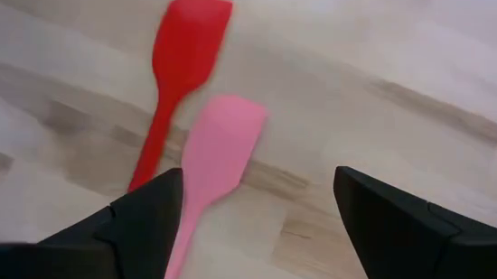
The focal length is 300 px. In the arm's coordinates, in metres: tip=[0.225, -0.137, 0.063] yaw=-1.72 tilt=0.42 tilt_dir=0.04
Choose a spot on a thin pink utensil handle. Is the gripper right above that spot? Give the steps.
Thin pink utensil handle: at (192, 214)
Spot straight below the gripper: (264, 167)
Gap right in the picture ≈ -0.044 m
Gap up in the picture ≈ -0.029 m
Picture right, in the arm's axes = (cos(yaw), sin(yaw)) = (cos(-1.72), sin(-1.72)) = (-0.149, -0.989)
Picture up, in the arm's axes = (-sin(yaw), cos(yaw)) = (0.989, -0.149)
Move = gap right × picture right + gap up × picture up = -0.044 × (-0.149, -0.989) + (-0.029) × (0.989, -0.149) = (-0.022, 0.048) m
Goal = tip + move = (0.225, -0.137) + (-0.022, 0.048) = (0.203, -0.089) m
Distance to move = √((-0.022)² + 0.048²) = 0.053 m
Lined up (within 0.02 m)? 0.053 ≥ 0.02, so no
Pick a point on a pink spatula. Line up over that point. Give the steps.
Pink spatula: at (224, 134)
Spot straight below the gripper: (264, 167)
Gap right in the picture ≈ -0.024 m
Gap up in the picture ≈ 0.020 m
Picture right, in the arm's axes = (cos(yaw), sin(yaw)) = (cos(-1.72), sin(-1.72)) = (-0.149, -0.989)
Picture up, in the arm's axes = (-sin(yaw), cos(yaw)) = (0.989, -0.149)
Move = gap right × picture right + gap up × picture up = -0.024 × (-0.149, -0.989) + 0.020 × (0.989, -0.149) = (0.023, 0.021) m
Goal = tip + move = (0.225, -0.137) + (0.023, 0.021) = (0.248, -0.116) m
Distance to move = √(0.023² + 0.021²) = 0.031 m
Lined up to begin with (within 0.02 m)? 0.031 ≥ 0.02, so no
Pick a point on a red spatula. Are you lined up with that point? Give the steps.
Red spatula: at (196, 17)
Spot straight below the gripper: (264, 167)
Gap right in the picture ≈ -0.042 m
Gap up in the picture ≈ 0.092 m
Picture right, in the arm's axes = (cos(yaw), sin(yaw)) = (cos(-1.72), sin(-1.72)) = (-0.149, -0.989)
Picture up, in the arm's axes = (-sin(yaw), cos(yaw)) = (0.989, -0.149)
Move = gap right × picture right + gap up × picture up = -0.042 × (-0.149, -0.989) + 0.092 × (0.989, -0.149) = (0.097, 0.028) m
Goal = tip + move = (0.225, -0.137) + (0.097, 0.028) = (0.322, -0.109) m
Distance to move = √(0.097² + 0.028²) = 0.101 m
Lined up (within 0.02 m)? 0.101 ≥ 0.02, so no
